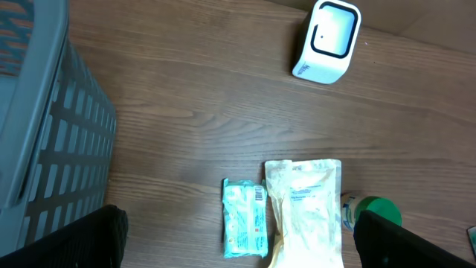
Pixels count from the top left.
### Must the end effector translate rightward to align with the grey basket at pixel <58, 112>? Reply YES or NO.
NO

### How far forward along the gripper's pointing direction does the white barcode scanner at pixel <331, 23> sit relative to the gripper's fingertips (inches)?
~15 inches

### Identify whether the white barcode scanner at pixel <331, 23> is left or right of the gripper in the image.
right

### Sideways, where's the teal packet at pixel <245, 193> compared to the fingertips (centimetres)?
1 centimetre to the right

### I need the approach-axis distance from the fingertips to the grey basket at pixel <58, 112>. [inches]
~4 inches

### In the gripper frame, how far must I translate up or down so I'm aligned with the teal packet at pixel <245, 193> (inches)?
8 inches down

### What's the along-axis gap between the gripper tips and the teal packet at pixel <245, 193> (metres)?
~0.25 metres

